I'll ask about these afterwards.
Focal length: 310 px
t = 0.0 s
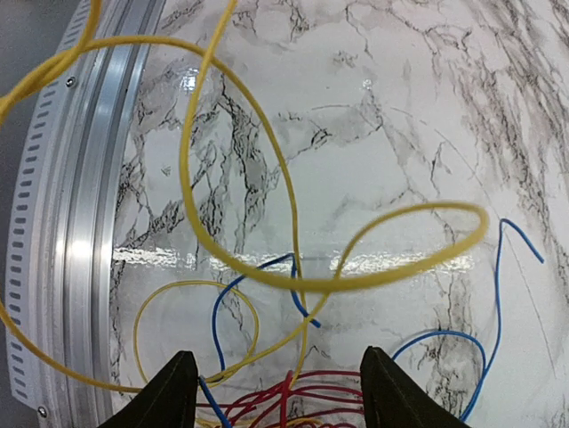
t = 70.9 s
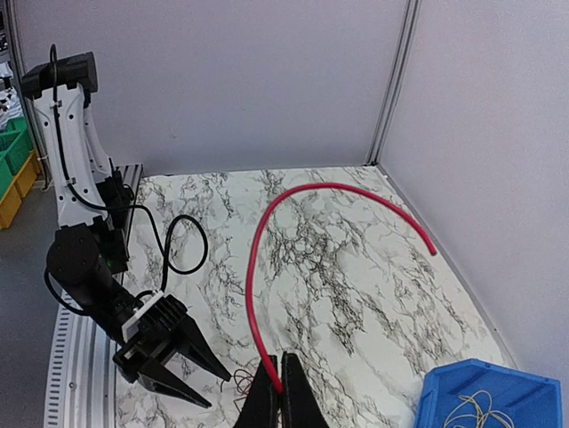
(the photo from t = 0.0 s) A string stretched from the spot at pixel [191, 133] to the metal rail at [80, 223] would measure 101 millimetres.
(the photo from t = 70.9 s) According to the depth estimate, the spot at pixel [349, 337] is 490 millimetres from the camera.
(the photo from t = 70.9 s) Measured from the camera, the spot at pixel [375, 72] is 796 millimetres away.
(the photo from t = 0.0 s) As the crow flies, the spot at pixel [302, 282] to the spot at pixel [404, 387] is 93 millimetres.
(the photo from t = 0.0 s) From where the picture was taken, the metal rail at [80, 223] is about 185 millimetres away.
